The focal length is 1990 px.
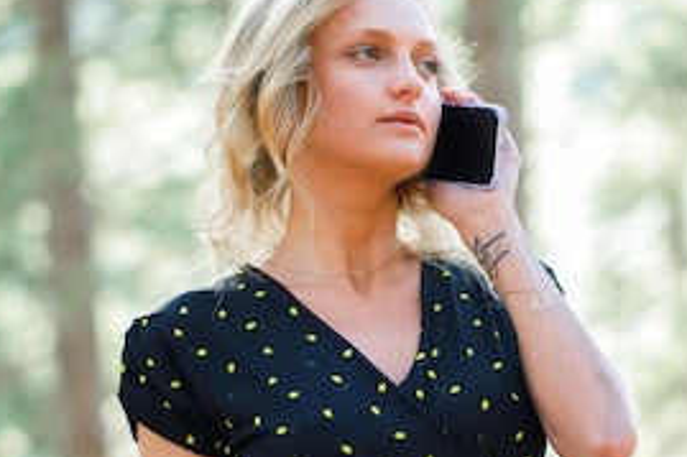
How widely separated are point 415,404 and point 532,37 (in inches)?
449

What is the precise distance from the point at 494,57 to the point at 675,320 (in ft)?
15.4

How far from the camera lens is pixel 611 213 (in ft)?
53.5

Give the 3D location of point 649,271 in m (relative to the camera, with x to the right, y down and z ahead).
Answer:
(2.64, 0.37, 17.12)

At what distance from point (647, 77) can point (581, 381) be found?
11.8 meters

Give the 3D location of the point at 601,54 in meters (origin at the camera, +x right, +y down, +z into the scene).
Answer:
(1.98, -1.33, 15.31)

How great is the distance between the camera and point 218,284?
3.03 meters

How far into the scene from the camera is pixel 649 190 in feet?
52.1

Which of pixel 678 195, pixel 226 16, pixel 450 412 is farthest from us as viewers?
pixel 678 195

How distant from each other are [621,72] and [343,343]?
12.3 m

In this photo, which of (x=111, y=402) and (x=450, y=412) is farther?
(x=111, y=402)

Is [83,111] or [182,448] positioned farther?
[83,111]

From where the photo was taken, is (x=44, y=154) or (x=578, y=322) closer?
(x=578, y=322)

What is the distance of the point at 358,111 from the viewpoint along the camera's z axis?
2.97m

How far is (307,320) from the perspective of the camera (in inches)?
115

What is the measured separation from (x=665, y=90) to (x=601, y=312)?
116 inches

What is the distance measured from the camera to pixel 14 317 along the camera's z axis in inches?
717

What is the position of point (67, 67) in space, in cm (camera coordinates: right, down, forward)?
(-185, -108, 1358)

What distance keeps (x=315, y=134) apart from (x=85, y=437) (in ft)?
37.0

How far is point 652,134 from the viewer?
15816mm

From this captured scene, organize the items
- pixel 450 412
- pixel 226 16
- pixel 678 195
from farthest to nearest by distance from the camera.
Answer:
1. pixel 678 195
2. pixel 226 16
3. pixel 450 412

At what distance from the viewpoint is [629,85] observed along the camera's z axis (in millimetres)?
14522

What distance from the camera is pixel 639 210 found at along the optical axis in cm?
1690
